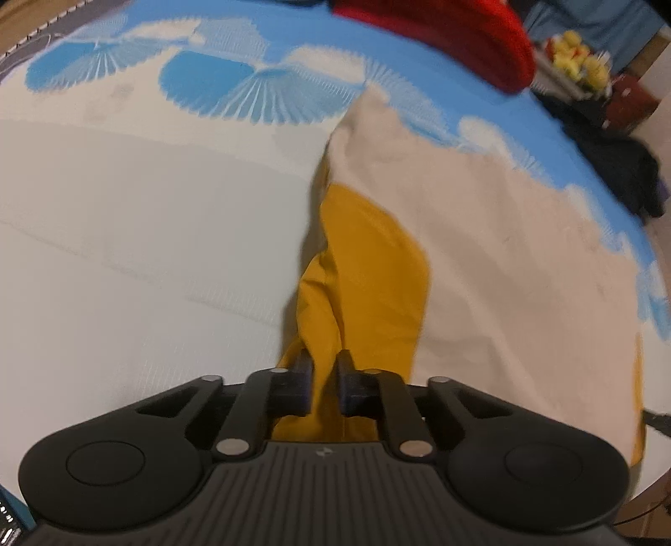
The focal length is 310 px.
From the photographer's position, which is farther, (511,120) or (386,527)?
(511,120)

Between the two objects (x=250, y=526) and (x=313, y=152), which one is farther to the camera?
(x=313, y=152)

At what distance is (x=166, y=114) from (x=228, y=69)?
130mm

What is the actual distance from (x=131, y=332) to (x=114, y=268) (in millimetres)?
54

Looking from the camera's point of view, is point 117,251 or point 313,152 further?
point 313,152

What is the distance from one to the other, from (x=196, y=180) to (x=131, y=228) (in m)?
0.07

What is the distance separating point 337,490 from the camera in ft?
0.16

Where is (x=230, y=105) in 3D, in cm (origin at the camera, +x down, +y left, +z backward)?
(-20.2, 11.1, -30.8)

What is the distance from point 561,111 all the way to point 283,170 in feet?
3.88

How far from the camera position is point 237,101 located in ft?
1.03

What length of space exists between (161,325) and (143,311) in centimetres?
1.7

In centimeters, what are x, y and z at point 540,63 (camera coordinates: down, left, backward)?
(-95.7, -94.2, -87.8)

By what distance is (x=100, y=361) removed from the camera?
170mm

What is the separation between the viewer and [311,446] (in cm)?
6.1

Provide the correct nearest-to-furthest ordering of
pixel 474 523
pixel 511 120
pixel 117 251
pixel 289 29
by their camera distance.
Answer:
1. pixel 474 523
2. pixel 117 251
3. pixel 289 29
4. pixel 511 120

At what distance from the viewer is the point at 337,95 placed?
1.235 ft

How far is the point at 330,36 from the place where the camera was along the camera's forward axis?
0.48 meters

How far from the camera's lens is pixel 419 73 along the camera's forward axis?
1.675ft

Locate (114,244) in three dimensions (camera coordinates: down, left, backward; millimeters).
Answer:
(-29, 170, -206)

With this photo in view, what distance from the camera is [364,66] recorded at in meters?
0.45

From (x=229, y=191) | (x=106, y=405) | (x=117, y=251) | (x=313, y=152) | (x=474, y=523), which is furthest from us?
(x=313, y=152)

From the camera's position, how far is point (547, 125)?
70.6 centimetres

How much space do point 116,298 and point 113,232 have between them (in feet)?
0.19
